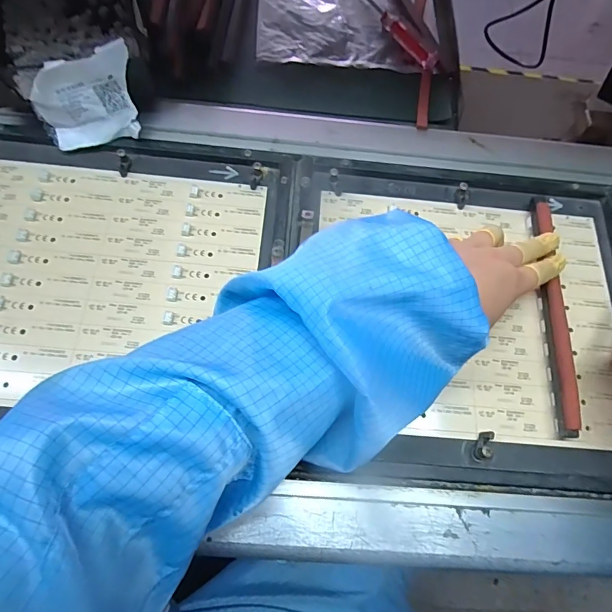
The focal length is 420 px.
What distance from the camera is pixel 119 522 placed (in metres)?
0.174

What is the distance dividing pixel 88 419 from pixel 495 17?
0.918m

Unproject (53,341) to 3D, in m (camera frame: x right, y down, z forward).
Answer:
(-0.195, 0.027, 0.321)

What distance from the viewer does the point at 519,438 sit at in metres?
0.323

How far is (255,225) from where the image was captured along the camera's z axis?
0.368 metres

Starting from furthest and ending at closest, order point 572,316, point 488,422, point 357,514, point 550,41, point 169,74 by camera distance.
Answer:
point 550,41 > point 169,74 > point 572,316 > point 488,422 > point 357,514

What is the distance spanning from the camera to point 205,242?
358mm

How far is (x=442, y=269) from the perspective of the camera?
219 millimetres

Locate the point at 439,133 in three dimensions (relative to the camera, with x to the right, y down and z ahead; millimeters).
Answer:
(132, -170, 409)

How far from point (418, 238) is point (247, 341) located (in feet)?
0.351

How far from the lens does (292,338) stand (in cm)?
21.7

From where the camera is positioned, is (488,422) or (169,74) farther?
(169,74)

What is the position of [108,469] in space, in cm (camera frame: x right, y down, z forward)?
(-7.9, 6.5, 16.7)

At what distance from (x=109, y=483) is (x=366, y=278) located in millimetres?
142

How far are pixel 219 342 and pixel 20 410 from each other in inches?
3.42

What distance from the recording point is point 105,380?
187 mm

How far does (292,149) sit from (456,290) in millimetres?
242

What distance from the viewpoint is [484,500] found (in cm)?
29.8

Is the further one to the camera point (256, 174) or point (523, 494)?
point (256, 174)

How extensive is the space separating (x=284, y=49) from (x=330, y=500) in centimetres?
43.4

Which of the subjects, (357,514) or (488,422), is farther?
(488,422)

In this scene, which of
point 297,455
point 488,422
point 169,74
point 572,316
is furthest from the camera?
point 169,74

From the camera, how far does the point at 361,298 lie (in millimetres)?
203
